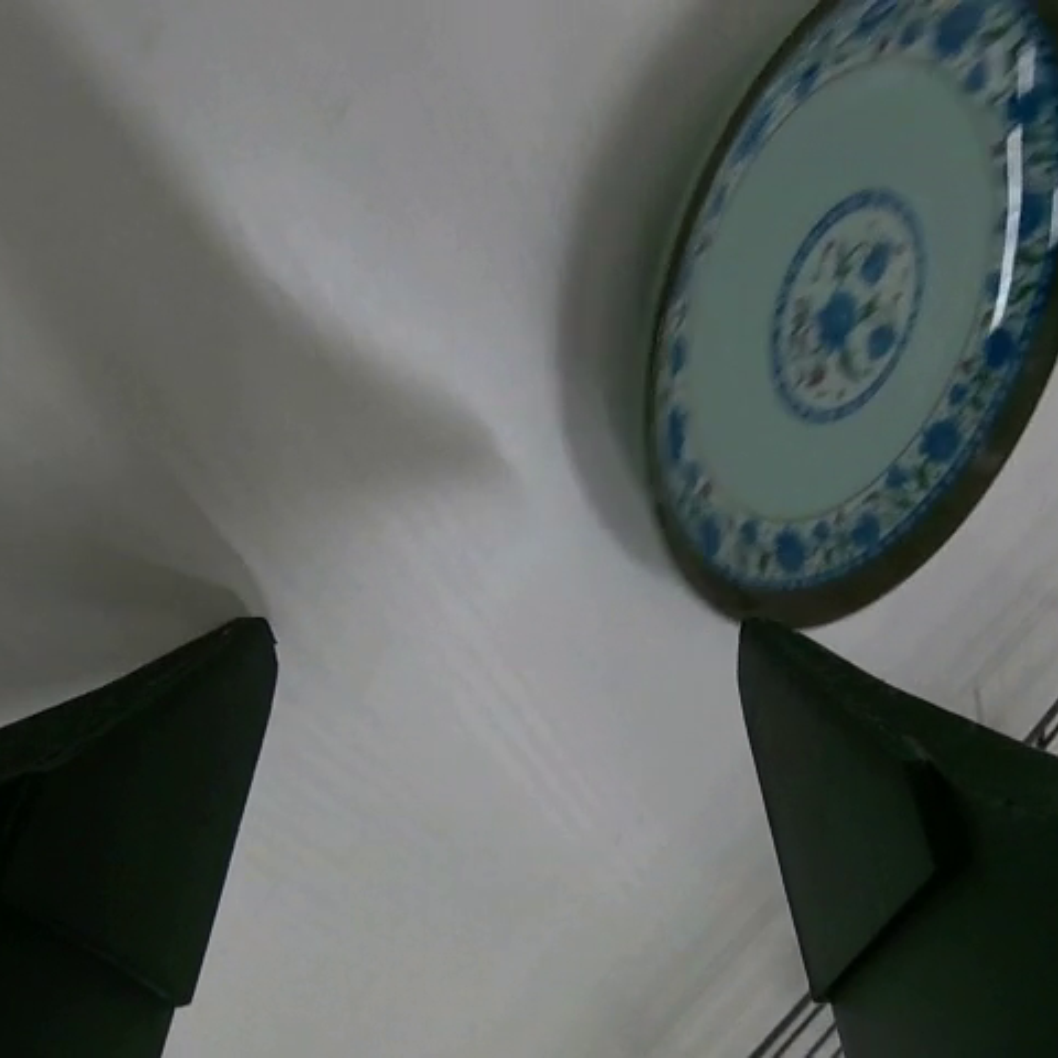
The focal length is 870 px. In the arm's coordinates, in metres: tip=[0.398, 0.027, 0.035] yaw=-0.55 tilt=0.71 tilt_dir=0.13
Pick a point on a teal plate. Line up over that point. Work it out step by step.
Teal plate: at (876, 270)
Going straight down, the gripper lands at: (433, 579)
Offset right in the image ≈ 0.115 m
Offset up in the image ≈ 0.048 m
Image right, in the arm's axes = (cos(yaw), sin(yaw)) = (cos(-0.55), sin(-0.55)) = (0.853, -0.523)
Image up, in the arm's axes = (-sin(yaw), cos(yaw)) = (0.523, 0.853)
Move = offset right × image right + offset up × image up = 0.115 × (0.853, -0.523) + 0.048 × (0.523, 0.853) = (0.123, -0.019) m
Target = tip + move = (0.398, 0.027) + (0.123, -0.019) = (0.521, 0.008) m
Length of the move = √(0.123² + (-0.019)²) = 0.124 m
Lined up already (within 0.02 m)? 0.124 ≥ 0.02, so no
